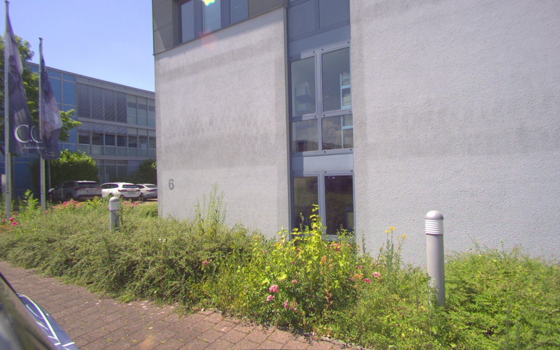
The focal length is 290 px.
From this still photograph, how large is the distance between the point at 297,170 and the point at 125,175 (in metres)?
29.3

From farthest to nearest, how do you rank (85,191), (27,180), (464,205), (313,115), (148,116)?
(148,116), (27,180), (85,191), (313,115), (464,205)

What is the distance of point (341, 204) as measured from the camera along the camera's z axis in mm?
11501

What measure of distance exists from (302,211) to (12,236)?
6860 millimetres

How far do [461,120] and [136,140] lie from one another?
128 feet

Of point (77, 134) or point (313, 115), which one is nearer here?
point (313, 115)

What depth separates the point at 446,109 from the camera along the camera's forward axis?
614 centimetres

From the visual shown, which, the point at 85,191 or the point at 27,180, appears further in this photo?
the point at 27,180

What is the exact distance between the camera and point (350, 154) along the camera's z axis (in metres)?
7.37

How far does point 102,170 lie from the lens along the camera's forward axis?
99.1 feet

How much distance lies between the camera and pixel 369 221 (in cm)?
696

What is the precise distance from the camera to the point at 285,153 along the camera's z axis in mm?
8163

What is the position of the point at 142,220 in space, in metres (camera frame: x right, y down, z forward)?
(-3.37, 1.14, 7.37)

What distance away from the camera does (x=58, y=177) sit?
23.4 metres

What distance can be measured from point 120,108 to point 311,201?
30197mm

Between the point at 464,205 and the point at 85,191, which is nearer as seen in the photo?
the point at 464,205

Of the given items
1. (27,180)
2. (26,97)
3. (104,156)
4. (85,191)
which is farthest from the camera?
(104,156)

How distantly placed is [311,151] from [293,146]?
0.77 m

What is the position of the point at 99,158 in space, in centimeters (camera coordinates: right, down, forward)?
(-1797, -151, 2974)

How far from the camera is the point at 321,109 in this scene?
7.77m

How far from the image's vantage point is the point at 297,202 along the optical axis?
8.59 meters

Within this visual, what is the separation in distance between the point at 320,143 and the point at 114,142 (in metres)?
34.5

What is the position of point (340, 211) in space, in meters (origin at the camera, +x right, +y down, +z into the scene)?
(2.47, 1.39, 11.03)
